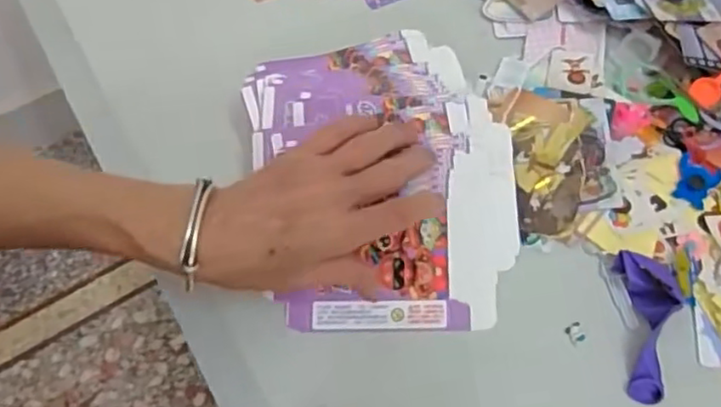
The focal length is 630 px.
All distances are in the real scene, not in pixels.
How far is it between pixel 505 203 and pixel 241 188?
7.02 inches

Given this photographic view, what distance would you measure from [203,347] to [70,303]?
0.81 metres

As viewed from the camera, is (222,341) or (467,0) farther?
(467,0)

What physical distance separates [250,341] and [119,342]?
29.68 inches

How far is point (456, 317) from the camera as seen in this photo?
0.40m

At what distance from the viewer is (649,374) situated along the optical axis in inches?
14.51

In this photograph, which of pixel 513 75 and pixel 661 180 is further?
pixel 513 75

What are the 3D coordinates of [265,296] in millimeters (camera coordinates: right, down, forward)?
(-60, 60, 418)

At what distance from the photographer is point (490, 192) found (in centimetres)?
42.3

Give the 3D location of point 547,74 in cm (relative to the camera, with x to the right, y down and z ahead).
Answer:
(14.8, -10.2, 48.4)

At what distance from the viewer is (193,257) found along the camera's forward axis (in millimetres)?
340

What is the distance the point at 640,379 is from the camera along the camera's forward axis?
14.61 inches

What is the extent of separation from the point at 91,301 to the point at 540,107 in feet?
2.98

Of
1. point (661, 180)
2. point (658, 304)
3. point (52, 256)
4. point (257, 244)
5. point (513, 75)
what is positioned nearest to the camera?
point (257, 244)

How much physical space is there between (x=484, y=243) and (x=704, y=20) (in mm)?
259

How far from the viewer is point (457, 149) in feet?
1.39

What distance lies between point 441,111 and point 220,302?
0.19 meters

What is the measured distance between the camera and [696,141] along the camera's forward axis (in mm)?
439

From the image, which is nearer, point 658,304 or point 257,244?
point 257,244

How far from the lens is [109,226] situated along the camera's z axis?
342 millimetres

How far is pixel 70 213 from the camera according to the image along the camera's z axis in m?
0.34

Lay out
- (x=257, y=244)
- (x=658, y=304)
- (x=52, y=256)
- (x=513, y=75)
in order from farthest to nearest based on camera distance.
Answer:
(x=52, y=256) → (x=513, y=75) → (x=658, y=304) → (x=257, y=244)

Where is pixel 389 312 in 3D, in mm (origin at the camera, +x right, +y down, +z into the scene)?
(20, 69, 405)
